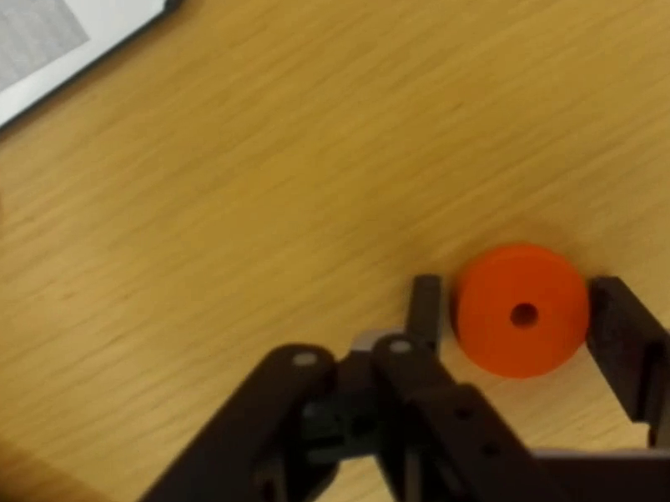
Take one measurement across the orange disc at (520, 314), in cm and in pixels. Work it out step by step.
Physical size ~ 3.5 cm
Edges: (520, 243), (520, 379)
Apparent size = 379 - 243 = 136 px
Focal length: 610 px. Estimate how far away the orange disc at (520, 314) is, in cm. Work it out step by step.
Distance = focal length * physical size / apparent size = 610 * 3.5 / 136 = 15.7 cm
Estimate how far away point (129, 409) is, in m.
0.170
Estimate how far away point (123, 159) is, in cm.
15.1
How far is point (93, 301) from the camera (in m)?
0.161
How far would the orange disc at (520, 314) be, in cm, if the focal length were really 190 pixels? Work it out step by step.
Distance = focal length * physical size / apparent size = 190 * 3.5 / 136 = 4.9 cm
